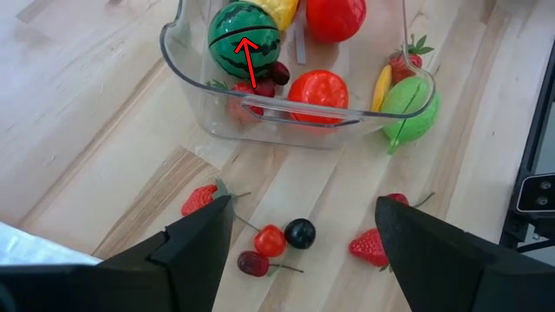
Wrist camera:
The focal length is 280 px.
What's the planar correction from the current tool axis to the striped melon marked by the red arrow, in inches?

Shift 1.5 in to the left and 2.7 in up.

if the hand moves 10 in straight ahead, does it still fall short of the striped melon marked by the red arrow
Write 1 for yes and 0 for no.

0

